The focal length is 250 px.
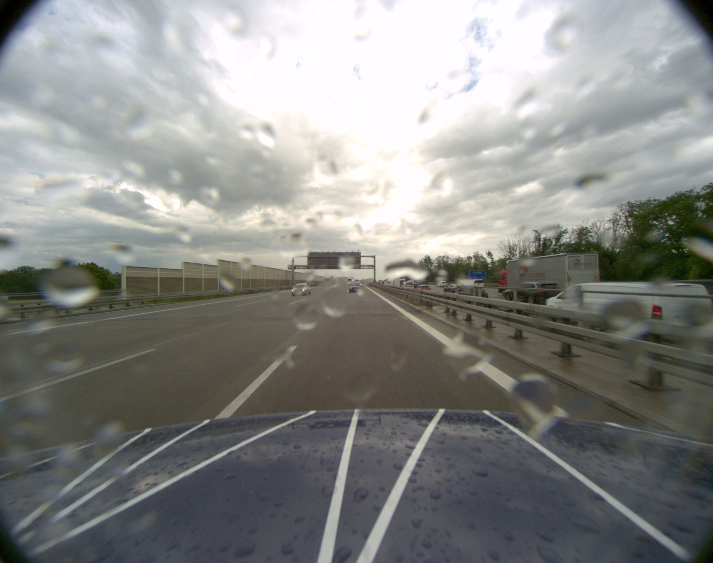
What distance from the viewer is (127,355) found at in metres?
6.19

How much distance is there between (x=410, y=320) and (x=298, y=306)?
9224mm

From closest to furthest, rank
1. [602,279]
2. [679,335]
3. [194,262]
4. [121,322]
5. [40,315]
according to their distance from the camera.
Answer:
[679,335] < [121,322] < [40,315] < [602,279] < [194,262]

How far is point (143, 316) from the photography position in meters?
14.3

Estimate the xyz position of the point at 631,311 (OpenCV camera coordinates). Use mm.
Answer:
(9315, 916, 8513)

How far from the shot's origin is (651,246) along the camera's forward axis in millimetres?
44827

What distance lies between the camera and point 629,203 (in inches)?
2279

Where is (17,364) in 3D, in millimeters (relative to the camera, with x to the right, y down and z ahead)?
(-7854, 1841, 5776)

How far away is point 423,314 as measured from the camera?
11127 mm

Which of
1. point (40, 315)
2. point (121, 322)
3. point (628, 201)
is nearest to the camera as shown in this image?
point (121, 322)

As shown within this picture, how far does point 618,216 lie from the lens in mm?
56944

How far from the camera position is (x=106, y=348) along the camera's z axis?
691 centimetres

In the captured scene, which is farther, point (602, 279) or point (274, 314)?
point (602, 279)

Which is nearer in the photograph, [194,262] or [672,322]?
[672,322]

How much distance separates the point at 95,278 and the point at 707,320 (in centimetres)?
7492

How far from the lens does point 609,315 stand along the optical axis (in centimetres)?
926

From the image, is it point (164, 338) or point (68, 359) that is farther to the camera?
point (164, 338)

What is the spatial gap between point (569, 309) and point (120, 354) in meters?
16.1

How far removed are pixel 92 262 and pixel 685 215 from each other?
107 meters

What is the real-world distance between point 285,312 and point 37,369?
9221 mm

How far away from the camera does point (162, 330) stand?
9.47m

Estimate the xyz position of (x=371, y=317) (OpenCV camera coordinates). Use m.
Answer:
(0.60, 1.44, 10.85)

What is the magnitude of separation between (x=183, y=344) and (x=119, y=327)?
606cm
